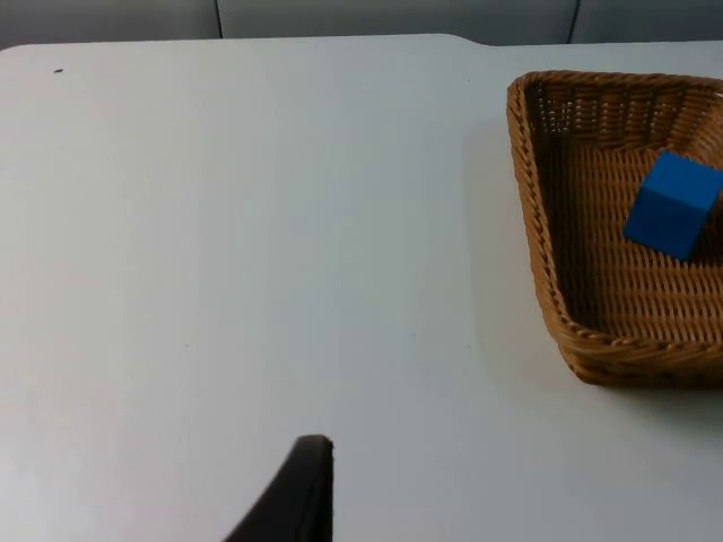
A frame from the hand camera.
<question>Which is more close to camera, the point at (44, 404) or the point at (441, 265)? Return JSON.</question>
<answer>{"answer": "point at (44, 404)"}</answer>
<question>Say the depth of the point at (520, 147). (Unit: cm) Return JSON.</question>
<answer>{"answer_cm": 54.5}</answer>
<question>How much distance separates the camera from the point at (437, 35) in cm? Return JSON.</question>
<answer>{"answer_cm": 77.3}</answer>
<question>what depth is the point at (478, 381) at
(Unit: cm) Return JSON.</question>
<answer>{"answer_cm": 46.6}</answer>
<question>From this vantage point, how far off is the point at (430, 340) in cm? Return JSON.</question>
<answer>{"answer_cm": 48.8}</answer>
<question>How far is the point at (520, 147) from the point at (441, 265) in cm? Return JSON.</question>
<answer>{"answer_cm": 11.3}</answer>
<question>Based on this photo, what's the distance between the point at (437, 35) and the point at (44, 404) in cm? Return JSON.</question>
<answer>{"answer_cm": 55.8}</answer>
